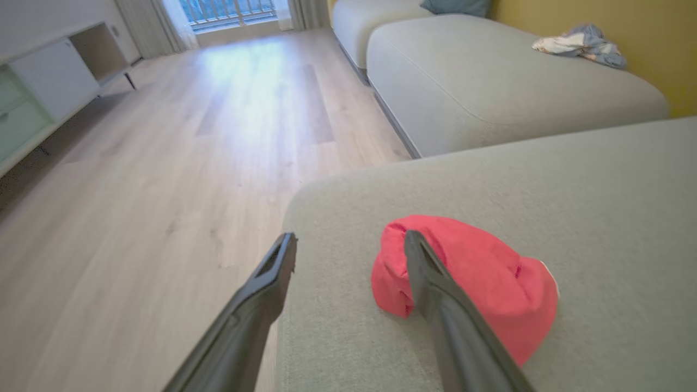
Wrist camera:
Need depth of the point at <183, 82> from the camera. [millimetres] Number only. -> 2132
How far into the scene is the point at <656, 231>, counting from the camera, in millimetres? Number only. -> 314
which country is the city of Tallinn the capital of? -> Estonia
how much deeper in the frame is the point at <109, 123> than the point at <539, 142>
[millimetres] Number only. -> 1224
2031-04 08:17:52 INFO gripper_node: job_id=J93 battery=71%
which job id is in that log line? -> The job id is J93.
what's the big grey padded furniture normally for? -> Sitting or lounging
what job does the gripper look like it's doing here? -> Picking up a crumpled red cloth
Tell me which of the point at <357, 101> and the garment at <479, 277> sits nearer to the lens. -> garment at <479, 277>
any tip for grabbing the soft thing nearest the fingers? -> Pinch a raised fold, lift gently
